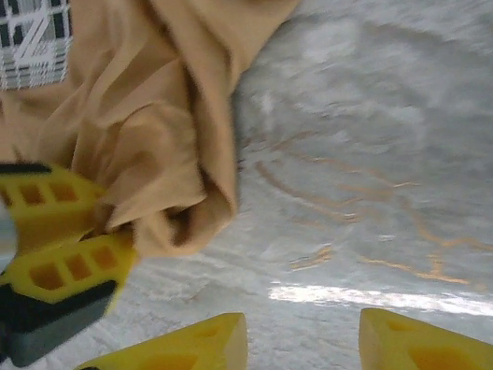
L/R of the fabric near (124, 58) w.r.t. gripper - left
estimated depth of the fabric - 14.5 cm
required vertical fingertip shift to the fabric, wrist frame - up by 5.8 cm
